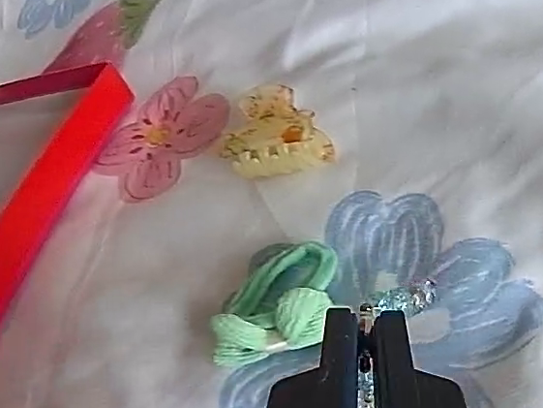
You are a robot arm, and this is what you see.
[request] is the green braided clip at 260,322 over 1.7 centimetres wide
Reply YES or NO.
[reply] YES
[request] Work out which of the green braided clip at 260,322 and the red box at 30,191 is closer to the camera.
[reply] the green braided clip
